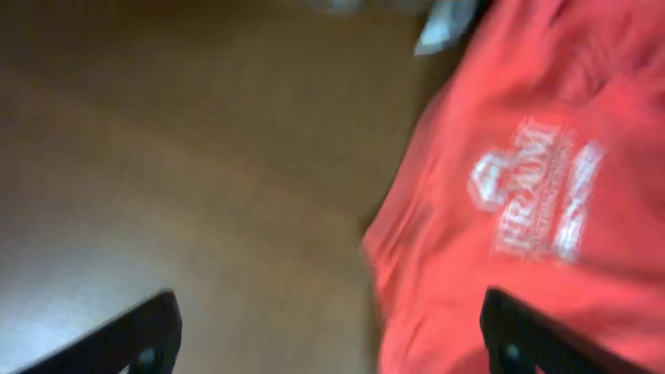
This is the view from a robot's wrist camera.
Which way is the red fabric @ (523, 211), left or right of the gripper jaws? Right!
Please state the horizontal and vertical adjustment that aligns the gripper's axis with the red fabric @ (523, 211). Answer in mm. You'd move 151 millimetres to the right and 62 millimetres down.
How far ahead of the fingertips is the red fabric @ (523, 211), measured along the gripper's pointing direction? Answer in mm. Something like 161 millimetres.
